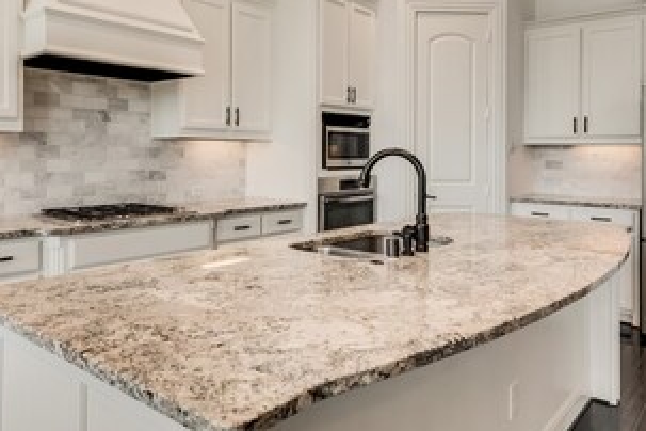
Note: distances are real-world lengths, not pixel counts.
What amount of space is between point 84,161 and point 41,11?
1.01 m

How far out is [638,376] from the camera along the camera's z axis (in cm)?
347

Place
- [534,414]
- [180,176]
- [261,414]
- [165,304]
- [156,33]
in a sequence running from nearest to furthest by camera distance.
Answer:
[261,414] < [165,304] < [534,414] < [156,33] < [180,176]

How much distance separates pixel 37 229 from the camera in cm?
257

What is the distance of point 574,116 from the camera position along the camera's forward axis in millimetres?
4706

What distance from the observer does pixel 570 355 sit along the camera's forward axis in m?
2.78

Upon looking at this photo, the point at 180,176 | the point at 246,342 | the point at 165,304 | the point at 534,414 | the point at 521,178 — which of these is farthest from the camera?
the point at 521,178

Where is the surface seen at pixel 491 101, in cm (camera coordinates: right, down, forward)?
(132, -93, 458)

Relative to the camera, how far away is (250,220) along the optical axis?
12.1 feet

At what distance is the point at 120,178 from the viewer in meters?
3.57

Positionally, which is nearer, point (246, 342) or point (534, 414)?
point (246, 342)

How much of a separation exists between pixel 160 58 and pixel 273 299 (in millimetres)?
2202

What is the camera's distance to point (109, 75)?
11.0 ft

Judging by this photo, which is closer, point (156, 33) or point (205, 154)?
point (156, 33)

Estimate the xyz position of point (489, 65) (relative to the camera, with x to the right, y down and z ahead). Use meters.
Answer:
(1.30, -1.21, 4.52)

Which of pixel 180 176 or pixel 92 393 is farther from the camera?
pixel 180 176

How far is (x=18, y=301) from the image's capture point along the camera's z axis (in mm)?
1303

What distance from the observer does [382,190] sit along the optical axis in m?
4.56

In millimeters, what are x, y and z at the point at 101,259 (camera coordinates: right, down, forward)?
(-1098, 205, 2771)

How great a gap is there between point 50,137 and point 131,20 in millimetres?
851

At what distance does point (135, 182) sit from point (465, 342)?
2996mm

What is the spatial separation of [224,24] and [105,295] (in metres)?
2.85

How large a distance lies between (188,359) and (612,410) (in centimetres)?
270
